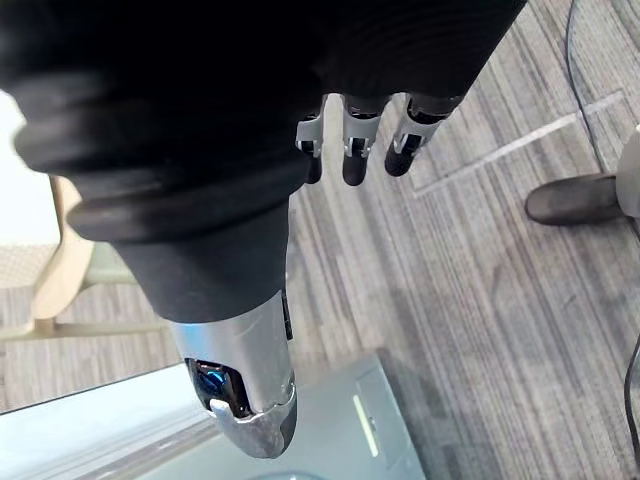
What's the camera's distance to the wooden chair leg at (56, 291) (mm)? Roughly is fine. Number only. 459
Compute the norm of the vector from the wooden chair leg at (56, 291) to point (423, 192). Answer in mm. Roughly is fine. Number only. 635
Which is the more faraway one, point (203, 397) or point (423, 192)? point (423, 192)
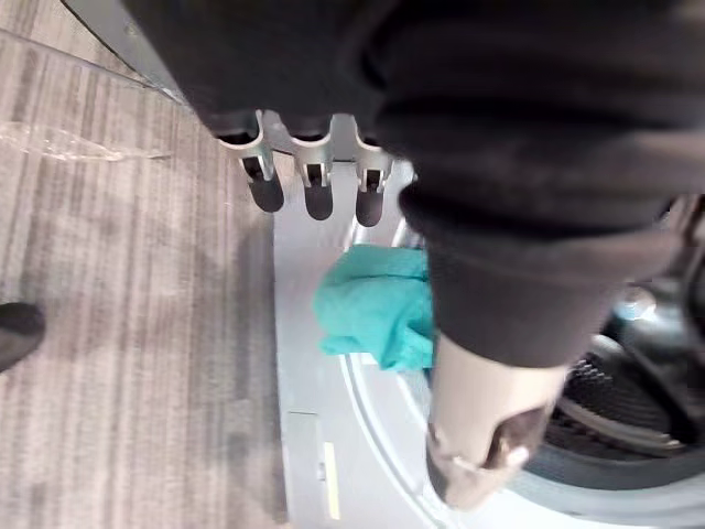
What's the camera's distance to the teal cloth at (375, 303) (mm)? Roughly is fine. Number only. 339
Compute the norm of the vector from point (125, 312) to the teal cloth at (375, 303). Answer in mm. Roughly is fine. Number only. 326
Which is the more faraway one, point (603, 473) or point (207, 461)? point (207, 461)
